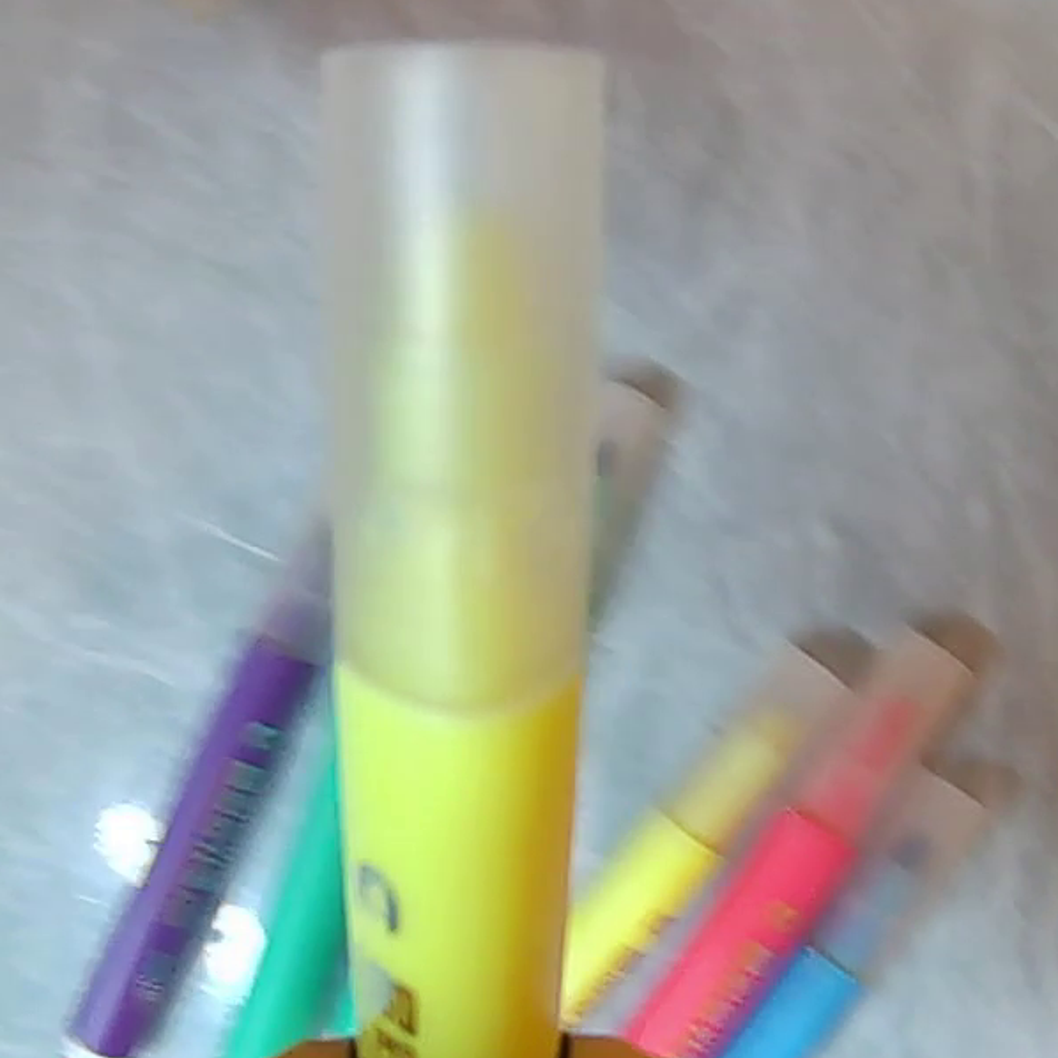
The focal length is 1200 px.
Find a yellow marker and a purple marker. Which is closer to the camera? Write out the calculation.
Yellow marker: pixel (462, 156), depth: about 6.0 cm
Purple marker: pixel (163, 924), depth: about 21.6 cm
Comparison: 6.0 < 21.6
Closer: yellow marker
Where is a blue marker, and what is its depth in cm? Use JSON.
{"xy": [935, 823], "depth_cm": 18.3}
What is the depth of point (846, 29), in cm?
22.3
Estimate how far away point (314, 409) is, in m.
0.238
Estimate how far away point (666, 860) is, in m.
0.190
